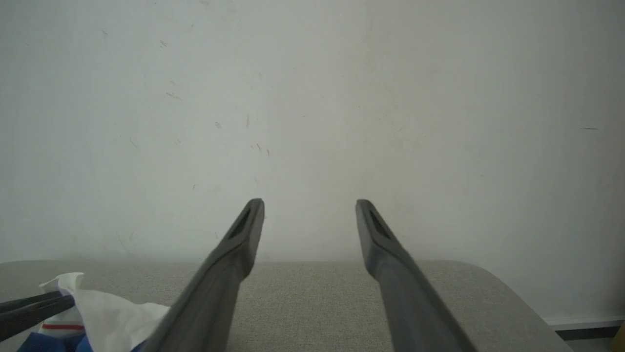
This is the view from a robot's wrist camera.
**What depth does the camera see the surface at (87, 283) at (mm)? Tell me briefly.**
The camera is separated from the surface at (87, 283) by 408mm.

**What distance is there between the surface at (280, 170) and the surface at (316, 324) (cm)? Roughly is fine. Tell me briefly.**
The real-world distance between the surface at (280, 170) and the surface at (316, 324) is approximately 29cm.

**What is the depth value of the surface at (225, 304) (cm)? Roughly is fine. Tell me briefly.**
Relative to the camera, the surface at (225, 304) sits at a depth of 7cm.

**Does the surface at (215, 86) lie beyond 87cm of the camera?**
no

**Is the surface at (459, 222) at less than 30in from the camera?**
yes

